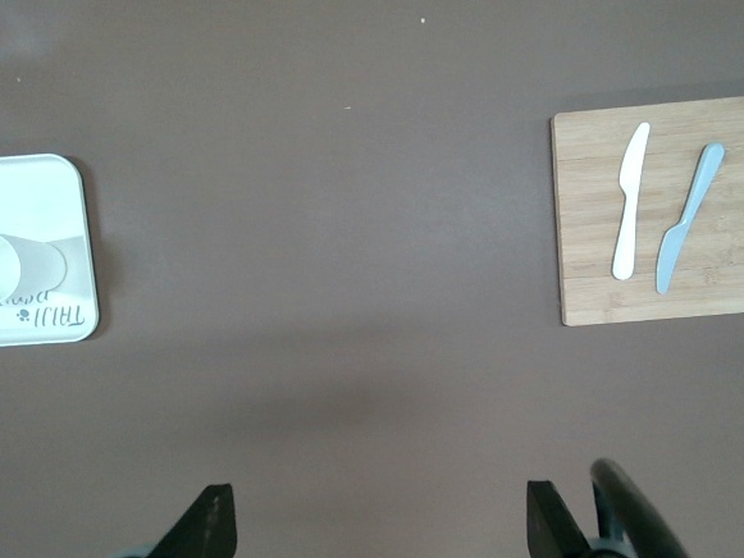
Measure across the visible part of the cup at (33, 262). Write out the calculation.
Physical span ≈ 5.9 cm
Opposite edges: (33, 241), (33, 293)
Apparent span = 293 - 241 = 52 px
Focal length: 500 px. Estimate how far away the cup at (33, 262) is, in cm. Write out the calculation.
Distance from the camera = focal length · physical span / apparent span = 500 · 5.9 / 52 = 56.7 cm
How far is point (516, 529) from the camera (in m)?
0.61
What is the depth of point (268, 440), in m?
0.61
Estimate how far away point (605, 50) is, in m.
0.55
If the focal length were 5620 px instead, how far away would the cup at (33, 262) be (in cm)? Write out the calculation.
Distance from the camera = focal length · physical span / apparent span = 5620 · 5.9 / 52 = 637.7 cm
